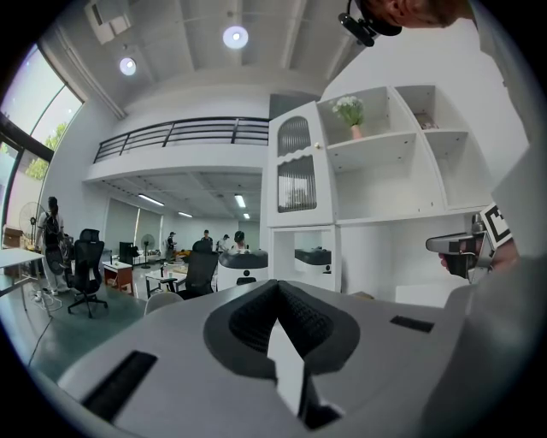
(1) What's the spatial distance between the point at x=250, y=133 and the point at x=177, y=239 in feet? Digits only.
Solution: 15.4
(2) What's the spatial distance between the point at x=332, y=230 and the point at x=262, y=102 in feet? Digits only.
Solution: 12.1
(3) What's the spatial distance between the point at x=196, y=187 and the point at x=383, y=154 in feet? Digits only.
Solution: 11.8
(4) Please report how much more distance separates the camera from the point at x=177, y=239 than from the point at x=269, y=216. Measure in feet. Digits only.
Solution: 12.2
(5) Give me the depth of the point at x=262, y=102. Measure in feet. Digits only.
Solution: 8.6
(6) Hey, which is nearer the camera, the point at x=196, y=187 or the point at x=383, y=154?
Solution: point at x=383, y=154
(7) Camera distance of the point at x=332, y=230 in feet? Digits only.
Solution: 1.4
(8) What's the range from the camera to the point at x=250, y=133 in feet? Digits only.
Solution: 7.6
